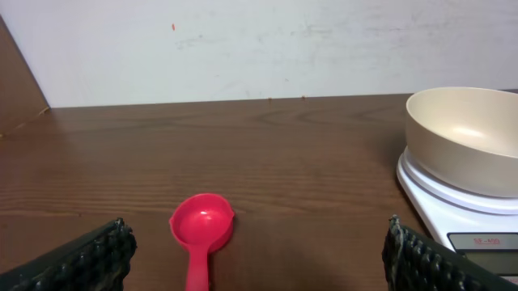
> What is the remaining forward travel for the fingers to reach the scoop at pixel <200, 221>? Report lengths in centimeters. Use a full sentence.
The approach-axis offset between the TCP and the scoop at pixel <200, 221> is 16.0 cm.
> Hey, is the scale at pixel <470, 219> within 60 cm of your fingertips right now? Answer yes or no.
Yes.
> Compute the lateral displacement of the scoop at pixel <200, 221> from the center of the fingertips. Report lengths in centimeters. Use a full sentence.
The horizontal offset in the image from the tool tip to the scoop at pixel <200, 221> is 6.9 cm to the left.
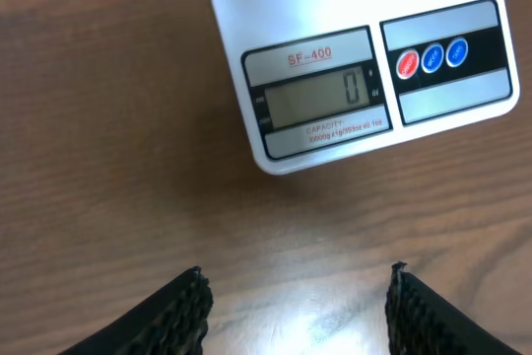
> What is the remaining forward travel for the fingers to reach the scale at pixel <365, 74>? Report lengths in centimeters. Use a full sentence.
The approach-axis offset between the TCP and the scale is 9.9 cm.
> Hey, is the grey display within 20 cm of your fingertips right now? Answer yes or no.
Yes.
> Compute the lateral displacement of the scale from the center of the fingertips. Report lengths in centimeters. Use a full sentence.
The horizontal offset in the image from the tool tip to the scale is 3.3 cm to the right.
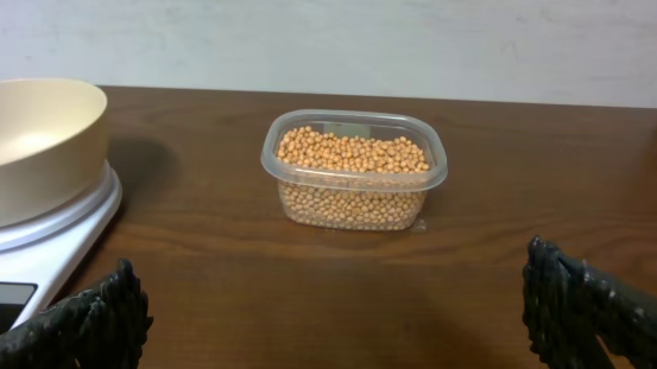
> What is the remaining forward travel for the fingers to reach the scale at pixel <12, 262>? Report lengths in centimeters. Use a full sentence.
The approach-axis offset between the TCP and the scale is 14.5 cm.
> Hey, is the bowl at pixel <25, 126> within 20 cm of your fingertips right now? Answer yes or no.
No.
> Compute the lateral displacement of the scale from the center of the fingertips. Report lengths in centimeters. Use a full sentence.
The horizontal offset in the image from the tool tip to the scale is 22.5 cm to the left.
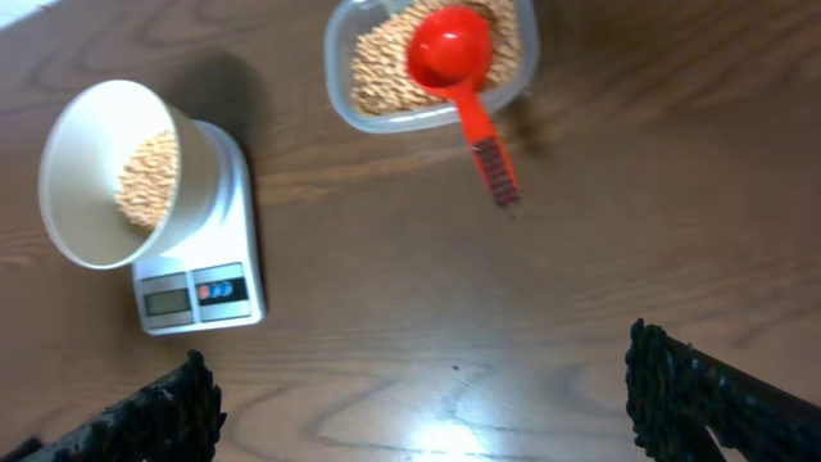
> What is the remaining forward travel for the fingers to reach the scale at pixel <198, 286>? Report lengths in centimeters. Use a full sentence.
The approach-axis offset between the TCP and the scale is 28.9 cm.
> Hey, is the scoop at pixel <452, 44> within 16 cm of your fingertips right now? Answer yes or no.
No.
> Compute the lateral displacement of the scale from the center of the fingertips. Report lengths in centimeters. Use a full sentence.
The horizontal offset in the image from the tool tip to the scale is 21.6 cm to the left.
